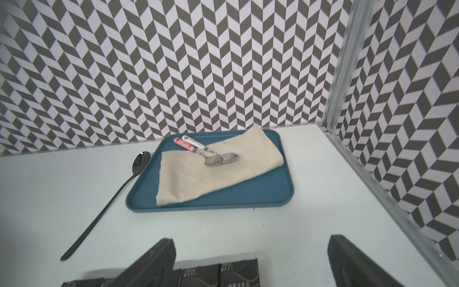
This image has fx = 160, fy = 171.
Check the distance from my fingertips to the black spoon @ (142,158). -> 35.3 cm
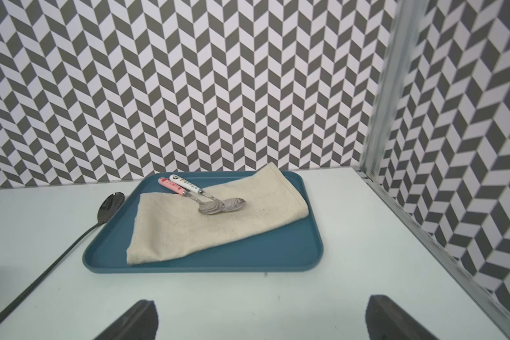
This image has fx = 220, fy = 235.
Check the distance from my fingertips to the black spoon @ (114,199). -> 33.9 cm
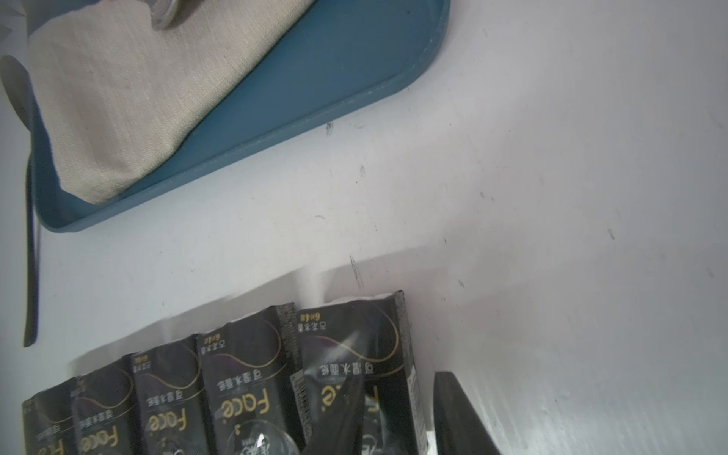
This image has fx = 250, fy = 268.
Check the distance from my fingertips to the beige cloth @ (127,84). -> 22.4 cm
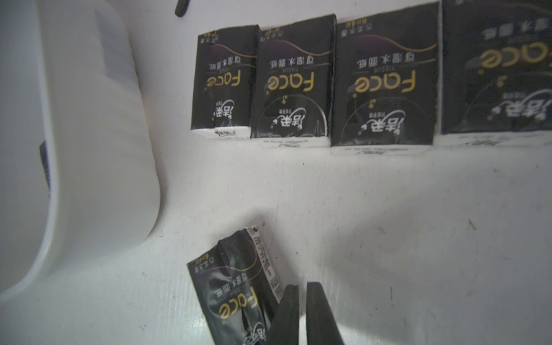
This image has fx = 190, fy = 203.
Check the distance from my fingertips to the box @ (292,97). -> 9.2 cm
